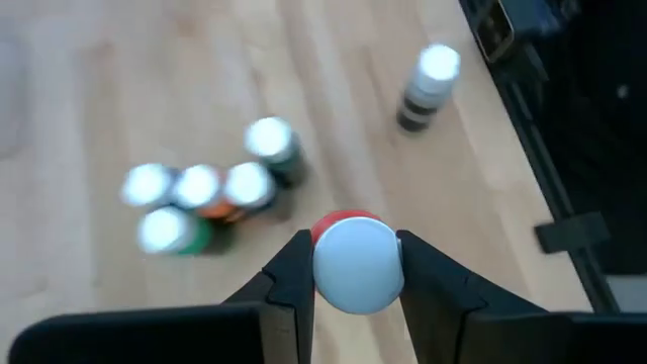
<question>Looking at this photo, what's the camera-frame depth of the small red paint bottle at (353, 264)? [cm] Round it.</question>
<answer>Approximately 9 cm</answer>
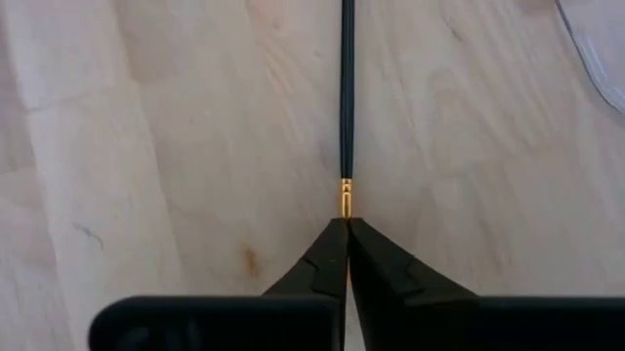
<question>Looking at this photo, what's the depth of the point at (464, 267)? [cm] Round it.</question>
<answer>Approximately 11 cm</answer>
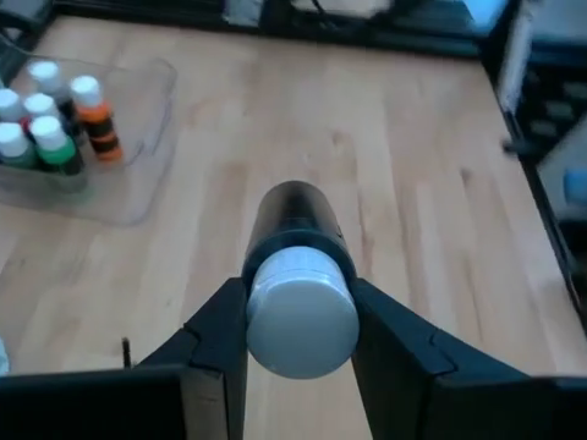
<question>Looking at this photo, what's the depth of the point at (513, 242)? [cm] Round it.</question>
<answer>Approximately 49 cm</answer>
